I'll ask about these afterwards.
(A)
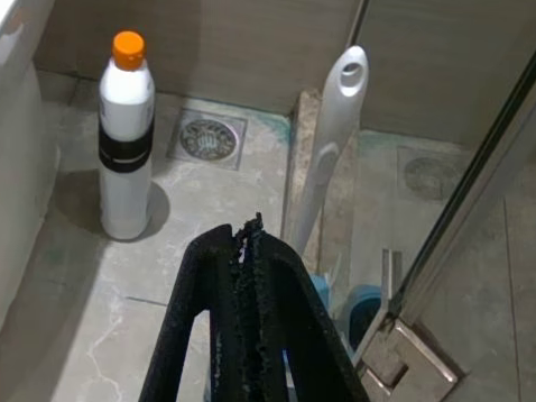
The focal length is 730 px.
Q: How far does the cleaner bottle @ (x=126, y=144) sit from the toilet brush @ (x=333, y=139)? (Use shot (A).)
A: Roughly 34.4 cm.
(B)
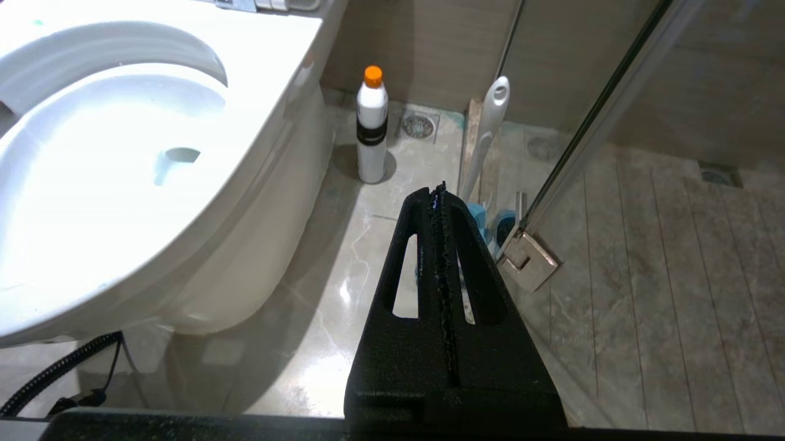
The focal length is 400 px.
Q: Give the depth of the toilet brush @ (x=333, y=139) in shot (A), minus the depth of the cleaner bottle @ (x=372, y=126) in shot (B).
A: -27.6 cm.
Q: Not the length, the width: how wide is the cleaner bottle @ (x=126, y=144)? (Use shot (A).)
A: Roughly 5.9 cm.
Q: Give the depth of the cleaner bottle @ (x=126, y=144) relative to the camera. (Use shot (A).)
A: Roughly 79.0 cm.
